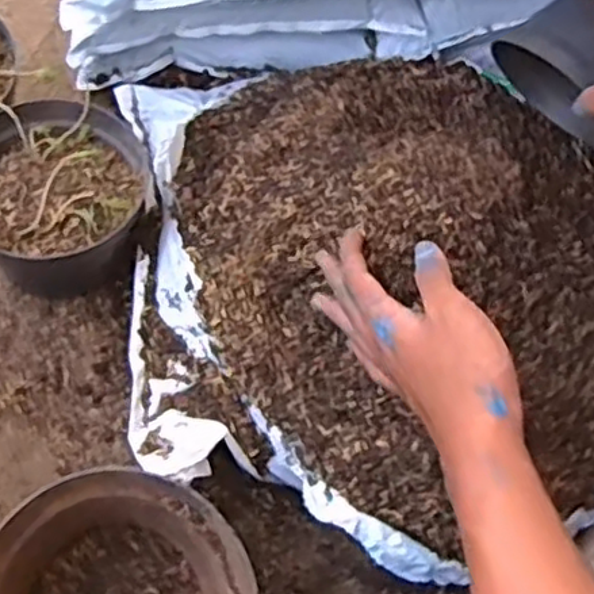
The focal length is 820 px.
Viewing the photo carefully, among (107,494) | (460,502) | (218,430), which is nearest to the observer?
(460,502)

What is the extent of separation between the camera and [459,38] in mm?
772

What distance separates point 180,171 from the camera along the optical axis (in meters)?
0.667

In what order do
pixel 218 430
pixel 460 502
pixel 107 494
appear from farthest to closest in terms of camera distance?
pixel 218 430 > pixel 107 494 > pixel 460 502

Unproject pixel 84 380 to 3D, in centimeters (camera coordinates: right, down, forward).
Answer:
(-18.0, 6.9, 69.2)

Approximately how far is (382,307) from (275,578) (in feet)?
0.874

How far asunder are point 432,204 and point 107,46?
1.204 ft

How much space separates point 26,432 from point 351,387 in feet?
0.897

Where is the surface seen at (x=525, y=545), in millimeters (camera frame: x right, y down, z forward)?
(104, 113, 408)

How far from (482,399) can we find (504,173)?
227mm

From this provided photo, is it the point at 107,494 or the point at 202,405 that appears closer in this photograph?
the point at 107,494

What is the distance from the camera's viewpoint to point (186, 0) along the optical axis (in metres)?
0.679

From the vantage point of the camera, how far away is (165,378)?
2.140 ft

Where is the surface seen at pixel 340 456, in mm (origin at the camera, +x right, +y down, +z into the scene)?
(28, 107, 584)

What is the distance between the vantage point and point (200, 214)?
650mm

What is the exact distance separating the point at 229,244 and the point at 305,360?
10.8 cm

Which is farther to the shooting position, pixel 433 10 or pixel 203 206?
pixel 433 10

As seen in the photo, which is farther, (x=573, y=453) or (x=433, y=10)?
(x=433, y=10)

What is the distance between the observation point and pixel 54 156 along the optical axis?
657mm

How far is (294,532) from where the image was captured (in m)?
0.674

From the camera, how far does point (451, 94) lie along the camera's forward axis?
722 mm

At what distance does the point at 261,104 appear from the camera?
691 mm

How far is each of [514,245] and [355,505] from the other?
212 millimetres
